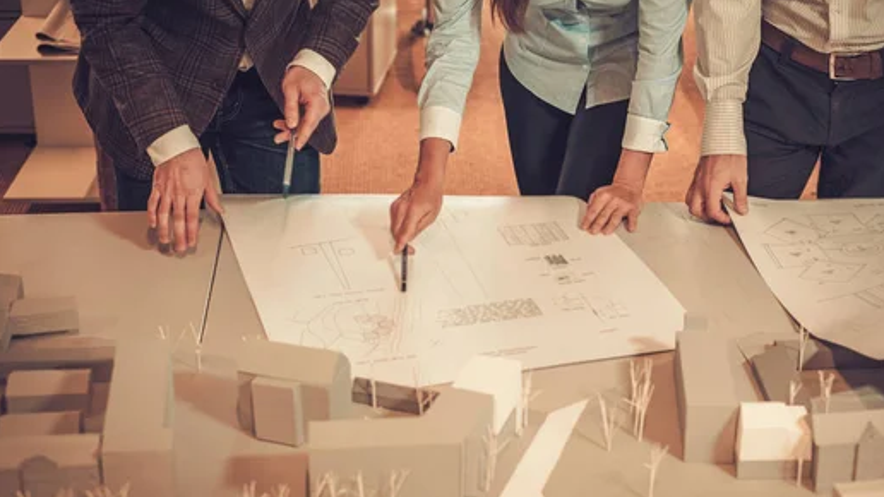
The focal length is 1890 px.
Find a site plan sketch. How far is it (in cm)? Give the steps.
Position in the image: (447, 285)
Opposite edges: (242, 264), (684, 312)
Size in the image = √((684 − 242)² + (312 − 264)²) = 445 px
Actual size ≈ 76.0 cm
Depth = focal length × actual size / size in the image = 1890 × 76.0 / 445 = 322.8 cm
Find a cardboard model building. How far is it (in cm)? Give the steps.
Position in the image: (413, 453)
Opposite edges: (309, 455), (485, 451)
Size in the image = √((485 − 309)² + (455 − 451)²) = 176 px
Actual size ≈ 25.1 cm
Depth = focal length × actual size / size in the image = 1890 × 25.1 / 176 = 269.5 cm
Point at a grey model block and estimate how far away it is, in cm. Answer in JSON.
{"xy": [143, 436], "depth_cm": 268.7}
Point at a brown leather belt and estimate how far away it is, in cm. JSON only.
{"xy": [862, 60], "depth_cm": 352.8}
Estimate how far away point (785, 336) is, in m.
3.07
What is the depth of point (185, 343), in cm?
301.1
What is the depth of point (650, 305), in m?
3.21
